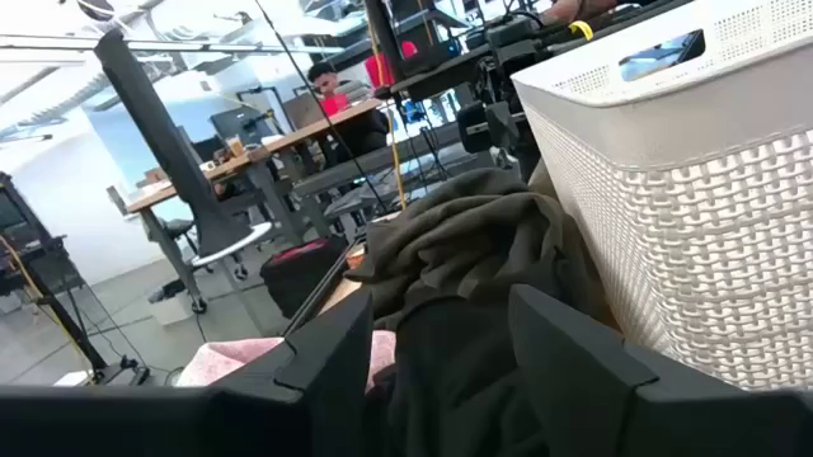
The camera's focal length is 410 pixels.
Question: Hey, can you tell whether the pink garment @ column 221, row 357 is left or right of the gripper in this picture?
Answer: Left.

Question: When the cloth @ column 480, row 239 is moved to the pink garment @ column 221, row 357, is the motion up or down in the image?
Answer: Down.

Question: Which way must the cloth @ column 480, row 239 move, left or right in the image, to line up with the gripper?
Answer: Left.

